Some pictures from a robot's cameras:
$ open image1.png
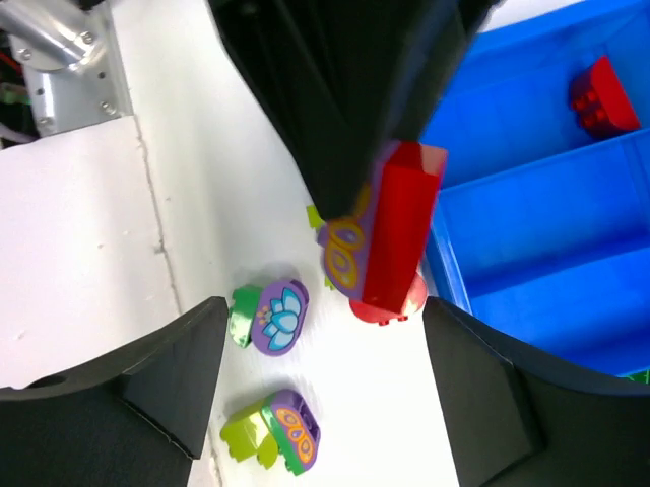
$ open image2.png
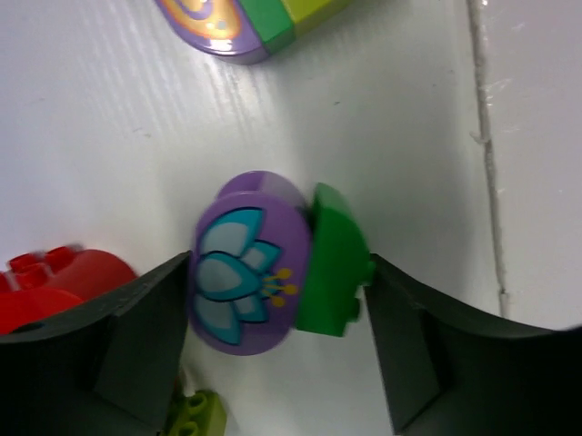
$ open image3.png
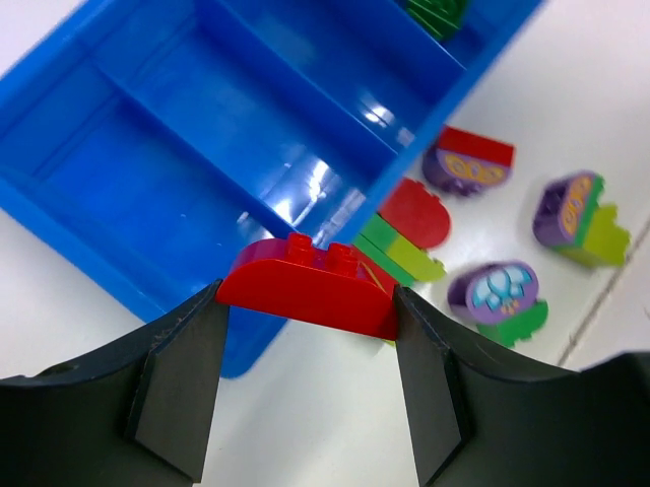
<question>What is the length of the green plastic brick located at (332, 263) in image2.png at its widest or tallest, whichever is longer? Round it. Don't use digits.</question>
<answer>Four centimetres.</answer>
